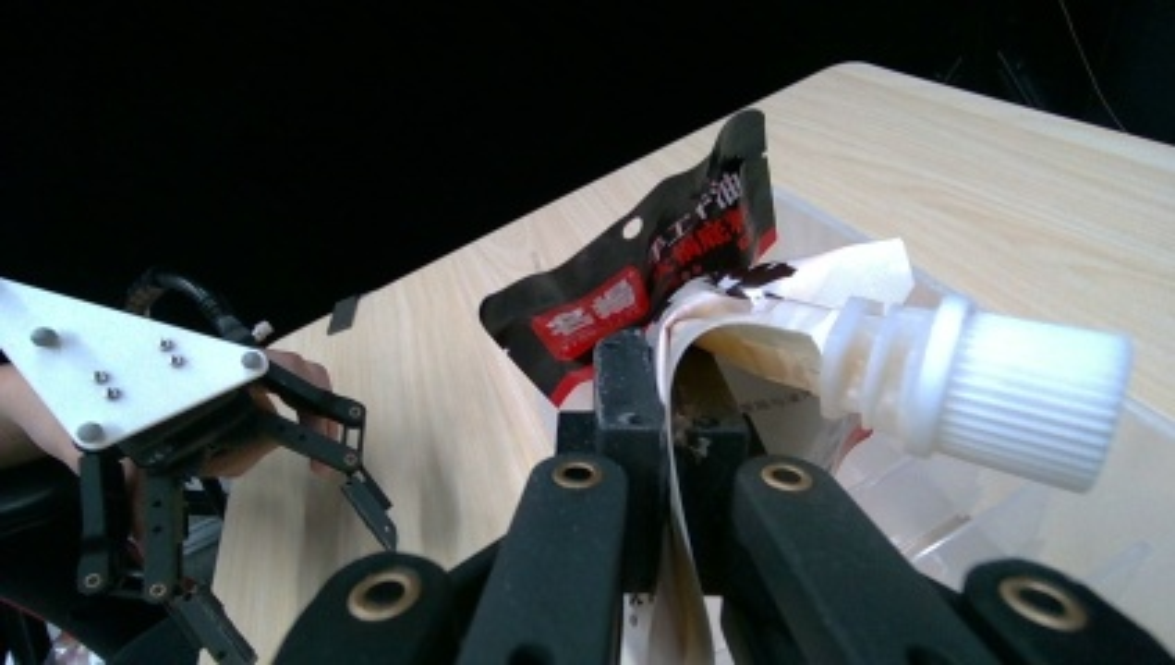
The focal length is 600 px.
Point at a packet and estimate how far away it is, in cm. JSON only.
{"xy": [696, 231], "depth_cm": 22.1}
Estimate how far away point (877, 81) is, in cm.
50.8
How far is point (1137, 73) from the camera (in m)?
1.026
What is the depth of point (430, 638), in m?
0.051
